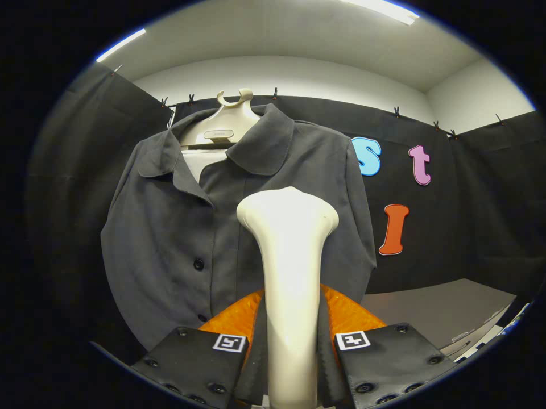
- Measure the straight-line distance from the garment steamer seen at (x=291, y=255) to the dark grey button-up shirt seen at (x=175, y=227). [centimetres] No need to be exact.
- 19 centimetres or so.
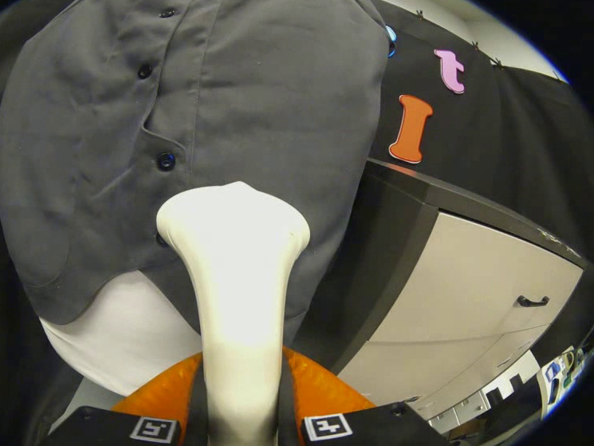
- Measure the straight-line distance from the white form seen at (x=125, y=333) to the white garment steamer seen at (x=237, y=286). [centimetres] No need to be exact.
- 21 centimetres or so.
